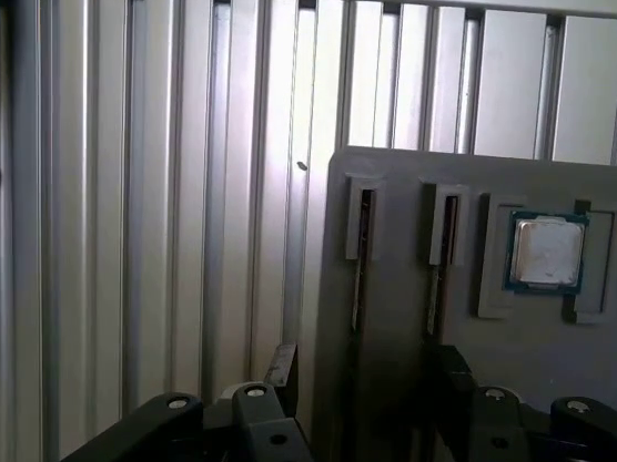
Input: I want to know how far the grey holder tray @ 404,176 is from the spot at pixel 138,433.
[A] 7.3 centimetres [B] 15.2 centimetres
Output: [B] 15.2 centimetres
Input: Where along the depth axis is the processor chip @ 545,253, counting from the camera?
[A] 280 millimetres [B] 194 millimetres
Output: [B] 194 millimetres
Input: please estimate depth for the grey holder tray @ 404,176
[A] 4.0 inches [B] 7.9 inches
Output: [B] 7.9 inches
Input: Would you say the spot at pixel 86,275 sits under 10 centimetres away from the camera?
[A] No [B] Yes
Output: [A] No
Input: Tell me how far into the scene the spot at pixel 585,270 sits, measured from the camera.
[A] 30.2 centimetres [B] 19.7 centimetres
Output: [B] 19.7 centimetres
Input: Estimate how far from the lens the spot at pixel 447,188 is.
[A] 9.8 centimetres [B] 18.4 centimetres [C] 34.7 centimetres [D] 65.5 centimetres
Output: [B] 18.4 centimetres
